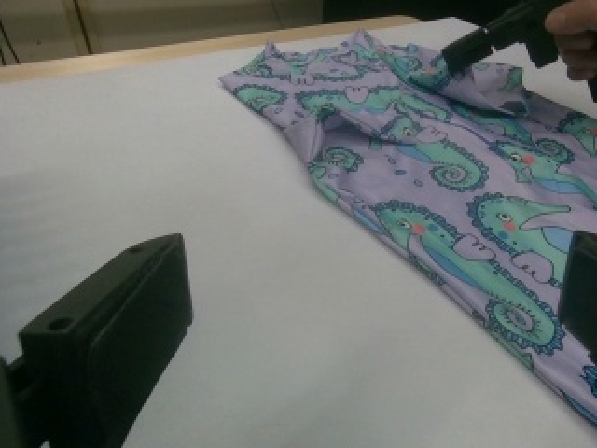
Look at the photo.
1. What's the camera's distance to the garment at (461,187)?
0.273 metres
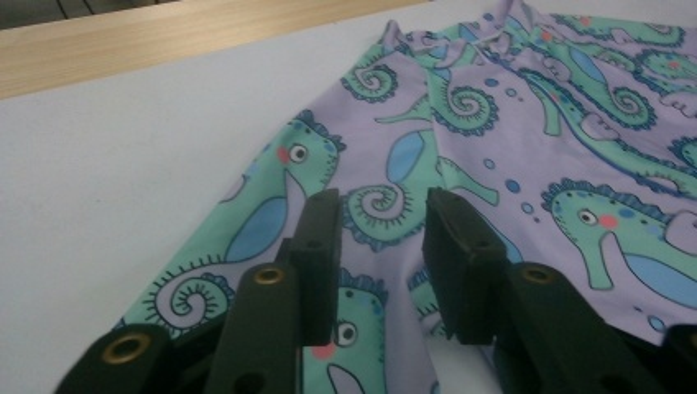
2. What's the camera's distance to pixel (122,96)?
0.188 metres
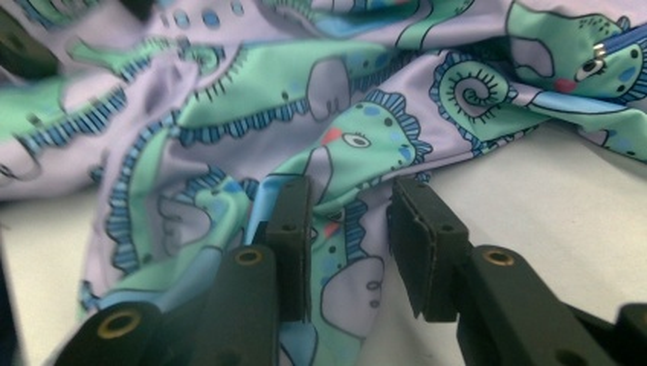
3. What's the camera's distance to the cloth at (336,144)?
0.093 metres
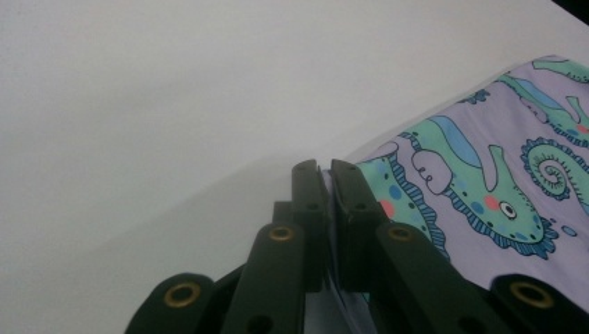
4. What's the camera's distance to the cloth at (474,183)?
0.147 metres
